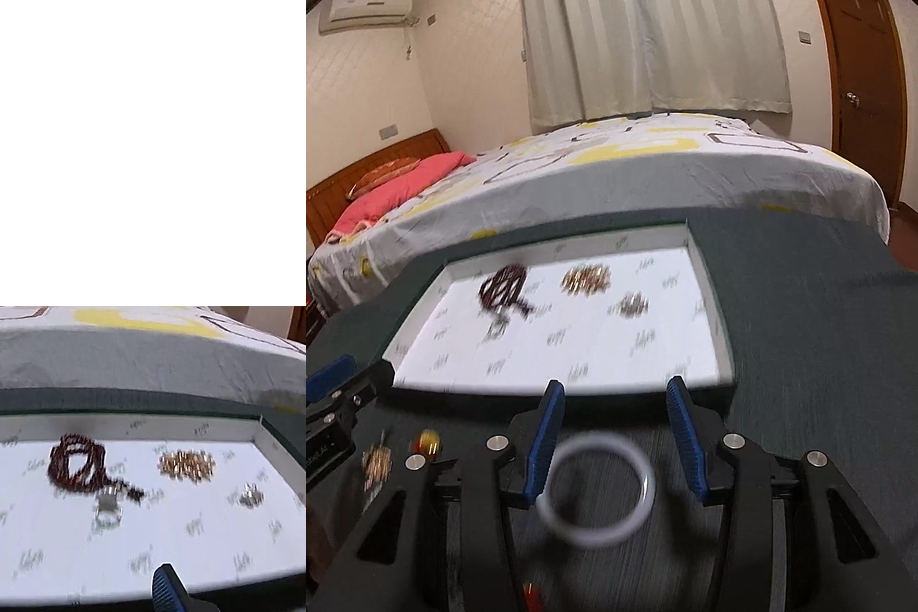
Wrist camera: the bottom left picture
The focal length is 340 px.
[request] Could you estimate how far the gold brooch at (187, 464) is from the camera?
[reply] Around 31.7 centimeters
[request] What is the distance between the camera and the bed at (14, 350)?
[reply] Around 46.6 centimeters
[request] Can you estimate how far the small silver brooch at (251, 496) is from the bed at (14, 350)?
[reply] Around 38.6 centimeters
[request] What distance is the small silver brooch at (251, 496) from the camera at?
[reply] Around 30.5 centimeters
